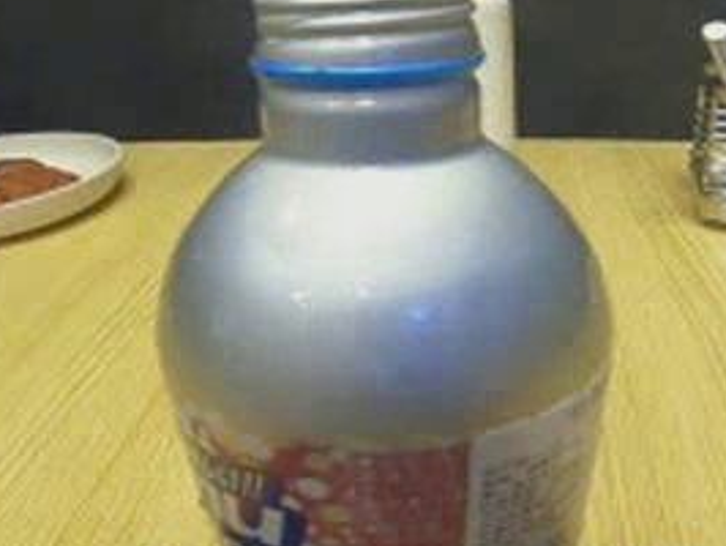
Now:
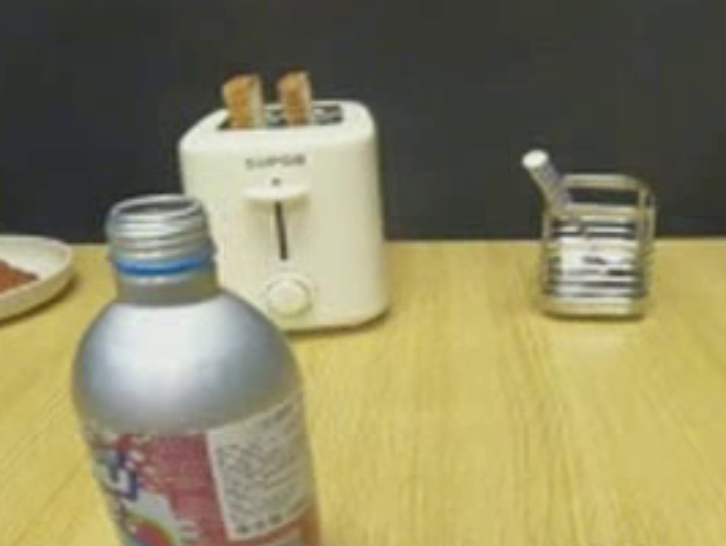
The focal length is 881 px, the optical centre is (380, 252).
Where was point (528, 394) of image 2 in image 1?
[708, 315]
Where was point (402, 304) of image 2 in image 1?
hidden
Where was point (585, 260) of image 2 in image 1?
out of view
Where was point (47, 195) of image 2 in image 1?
[94, 91]
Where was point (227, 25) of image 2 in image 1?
out of view
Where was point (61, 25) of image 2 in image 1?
out of view
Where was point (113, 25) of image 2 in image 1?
out of view
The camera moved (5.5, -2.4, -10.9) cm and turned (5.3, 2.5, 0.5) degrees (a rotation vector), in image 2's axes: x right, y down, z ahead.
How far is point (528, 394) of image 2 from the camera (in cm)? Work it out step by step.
In image 1: (708, 315)
Lens distortion: too large to triangulate
Estimated depth ≈ 50.5 cm
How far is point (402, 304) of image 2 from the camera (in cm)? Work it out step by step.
In image 1: hidden, so can't triangulate
Estimated depth ≈ 67.4 cm
